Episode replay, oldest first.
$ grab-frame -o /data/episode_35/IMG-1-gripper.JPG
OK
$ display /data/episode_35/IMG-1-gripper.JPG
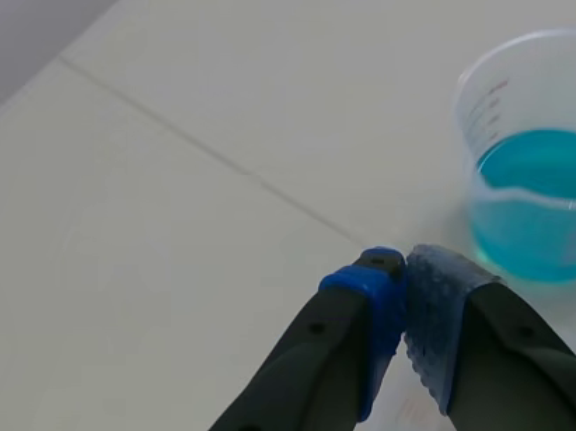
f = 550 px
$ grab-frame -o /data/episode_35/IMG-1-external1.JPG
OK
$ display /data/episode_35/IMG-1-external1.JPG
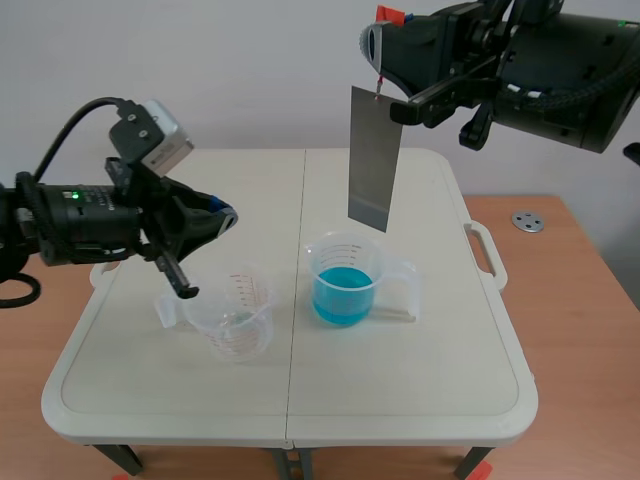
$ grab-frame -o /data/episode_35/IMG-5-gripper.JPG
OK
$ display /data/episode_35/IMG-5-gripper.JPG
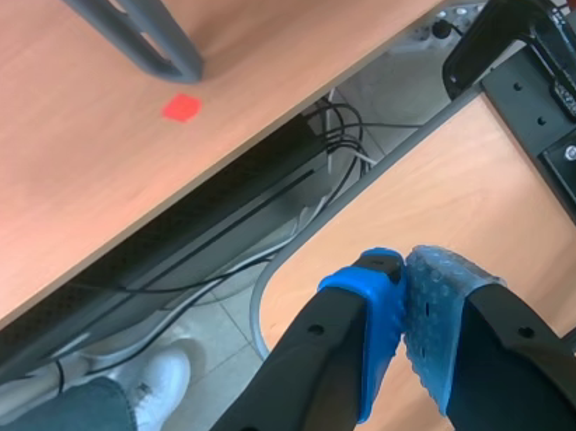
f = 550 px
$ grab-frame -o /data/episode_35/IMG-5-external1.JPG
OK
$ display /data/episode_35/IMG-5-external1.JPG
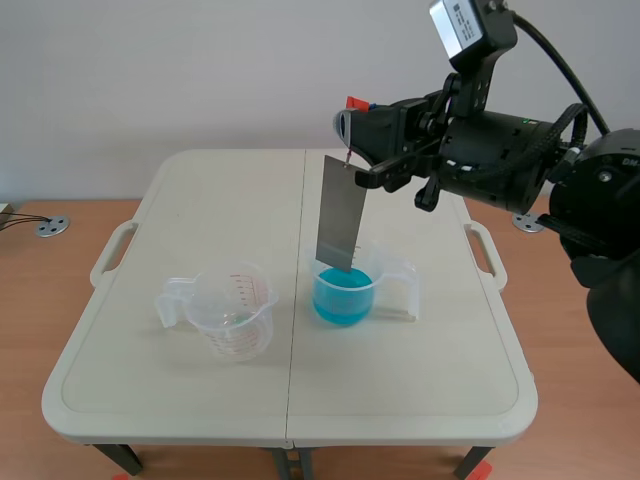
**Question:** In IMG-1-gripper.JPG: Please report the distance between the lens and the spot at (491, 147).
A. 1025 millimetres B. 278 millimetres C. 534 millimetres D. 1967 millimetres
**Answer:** B

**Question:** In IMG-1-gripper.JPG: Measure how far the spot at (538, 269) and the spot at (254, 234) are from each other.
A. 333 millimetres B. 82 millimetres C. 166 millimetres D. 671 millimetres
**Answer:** C

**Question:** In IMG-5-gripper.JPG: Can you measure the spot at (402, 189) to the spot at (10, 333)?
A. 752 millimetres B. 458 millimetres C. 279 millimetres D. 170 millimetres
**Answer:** B

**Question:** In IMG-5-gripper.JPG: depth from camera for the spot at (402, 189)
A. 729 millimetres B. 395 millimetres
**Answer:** B

